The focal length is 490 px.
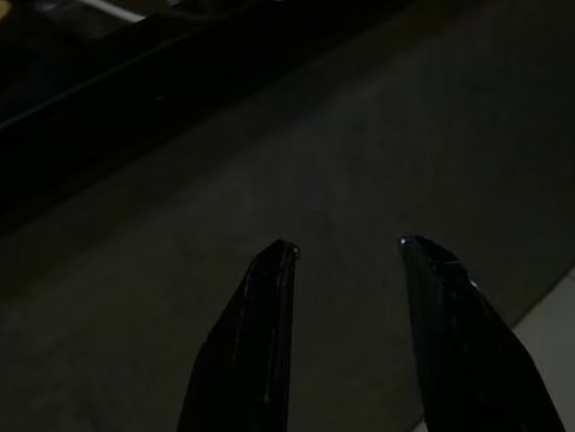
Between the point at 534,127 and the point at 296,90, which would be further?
the point at 534,127

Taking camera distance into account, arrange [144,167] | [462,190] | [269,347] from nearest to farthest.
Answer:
[269,347] < [144,167] < [462,190]

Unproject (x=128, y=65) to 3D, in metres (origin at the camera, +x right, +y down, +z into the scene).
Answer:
(-0.089, -0.084, 0.269)

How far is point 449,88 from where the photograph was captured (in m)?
0.47

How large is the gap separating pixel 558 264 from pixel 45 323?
34.79 inches

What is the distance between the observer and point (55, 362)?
359mm

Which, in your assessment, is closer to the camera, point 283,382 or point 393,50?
point 283,382

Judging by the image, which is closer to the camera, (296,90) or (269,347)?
(269,347)

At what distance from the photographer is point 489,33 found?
47.0cm

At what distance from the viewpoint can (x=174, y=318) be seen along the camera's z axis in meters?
0.40

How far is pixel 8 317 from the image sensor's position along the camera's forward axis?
32.3 cm

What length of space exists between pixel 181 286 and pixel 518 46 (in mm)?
437

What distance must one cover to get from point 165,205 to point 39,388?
0.16m

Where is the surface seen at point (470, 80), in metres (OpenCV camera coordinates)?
(0.192, -0.143, 0.486)

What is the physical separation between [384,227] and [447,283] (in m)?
0.43

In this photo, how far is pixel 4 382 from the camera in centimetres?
34.4

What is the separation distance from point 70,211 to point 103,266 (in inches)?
1.98

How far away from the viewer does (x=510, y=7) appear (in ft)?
1.55

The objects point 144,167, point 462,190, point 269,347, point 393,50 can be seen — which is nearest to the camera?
point 269,347

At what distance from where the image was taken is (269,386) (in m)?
0.07

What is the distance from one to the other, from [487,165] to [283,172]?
1.027 ft

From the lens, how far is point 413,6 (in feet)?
1.30

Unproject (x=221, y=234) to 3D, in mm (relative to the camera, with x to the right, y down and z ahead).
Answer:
(-53, 14, 388)
